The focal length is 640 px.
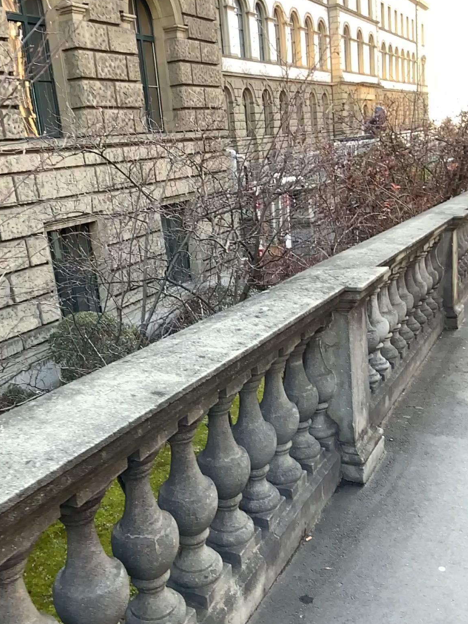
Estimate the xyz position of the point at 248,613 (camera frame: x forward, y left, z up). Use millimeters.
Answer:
(2312, -53, -1093)

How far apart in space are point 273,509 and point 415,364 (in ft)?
8.81

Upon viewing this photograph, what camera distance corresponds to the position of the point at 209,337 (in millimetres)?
2150

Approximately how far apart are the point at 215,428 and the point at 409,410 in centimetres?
230

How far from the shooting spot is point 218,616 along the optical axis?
7.07 ft

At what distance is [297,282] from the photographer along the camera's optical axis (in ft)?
9.80

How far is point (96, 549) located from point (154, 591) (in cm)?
36

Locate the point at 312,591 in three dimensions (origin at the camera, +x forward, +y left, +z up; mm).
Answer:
(2441, -299, -1070)

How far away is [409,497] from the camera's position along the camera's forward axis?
10.1ft

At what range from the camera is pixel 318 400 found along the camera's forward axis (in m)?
3.16

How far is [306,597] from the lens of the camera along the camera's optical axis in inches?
94.9

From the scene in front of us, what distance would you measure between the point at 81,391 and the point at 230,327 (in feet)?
2.40

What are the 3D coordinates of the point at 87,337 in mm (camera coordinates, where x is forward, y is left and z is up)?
(2764, 633, -110)

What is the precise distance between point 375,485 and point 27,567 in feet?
5.86

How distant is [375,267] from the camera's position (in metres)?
3.41

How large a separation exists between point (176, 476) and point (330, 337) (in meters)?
1.42

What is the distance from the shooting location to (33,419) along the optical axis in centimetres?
148

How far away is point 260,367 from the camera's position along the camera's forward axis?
8.15 feet
